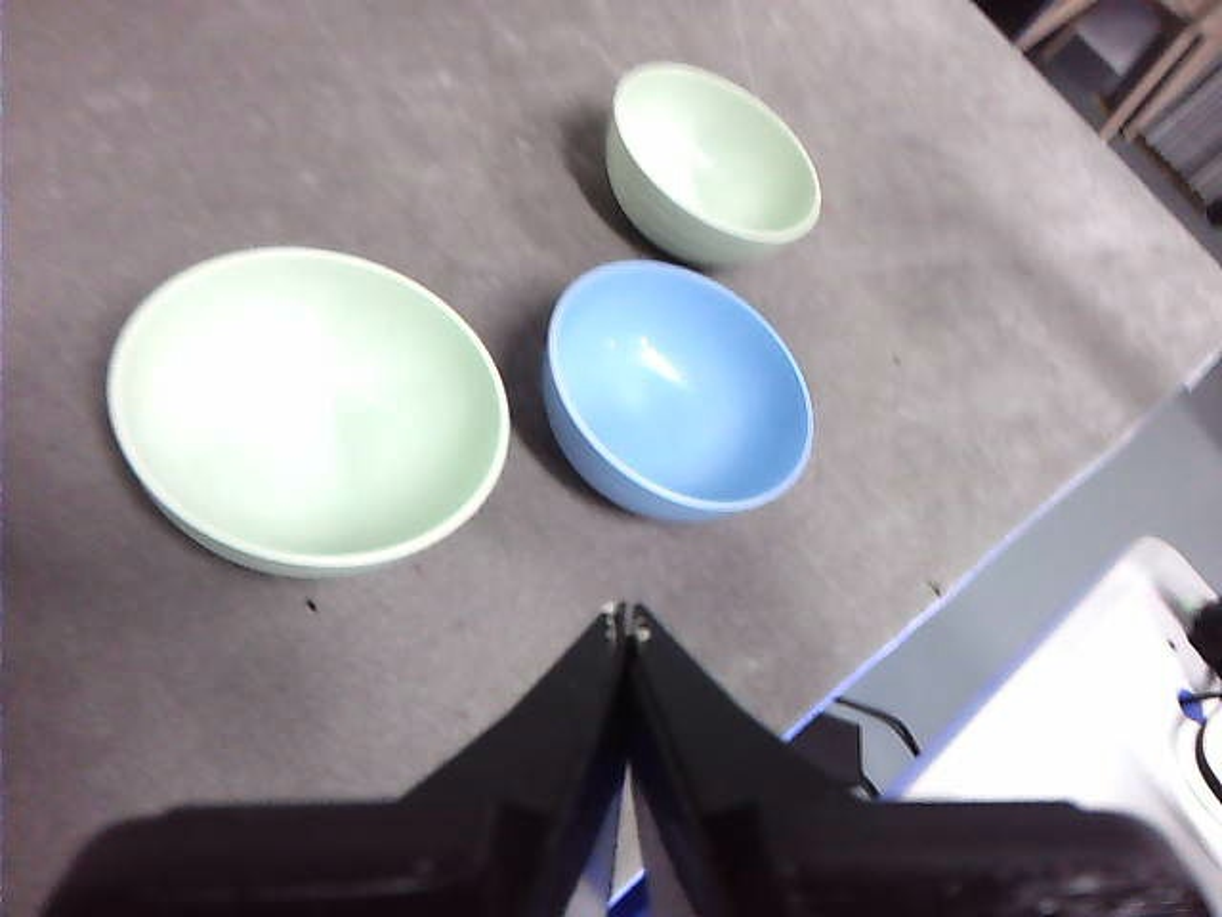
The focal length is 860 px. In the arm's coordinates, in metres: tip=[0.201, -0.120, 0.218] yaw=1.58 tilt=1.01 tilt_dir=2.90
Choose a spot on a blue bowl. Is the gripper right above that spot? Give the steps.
Blue bowl: pixel (678, 390)
Spot straight below the gripper: (391, 872)
Error right in the picture ≈ 0.113 m
Error up in the picture ≈ 0.240 m
Picture right, in the arm's axes = (cos(yaw), sin(yaw)) = (cos(1.58), sin(1.58)) = (-0.009, 1.000)
Picture up, in the arm's axes = (-sin(yaw), cos(yaw)) = (-1.000, -0.009)
Move = error right × picture right + error up × picture up = 0.113 × (-0.009, 1.000) + 0.240 × (-1.000, -0.009) = (-0.241, 0.111) m
Target = tip + move = (0.201, -0.120) + (-0.241, 0.111) = (-0.040, -0.009) m
Length of the move = √((-0.241)² + 0.111²) = 0.265 m
Lined up (within 0.02 m)? 0.265 ≥ 0.02, so no
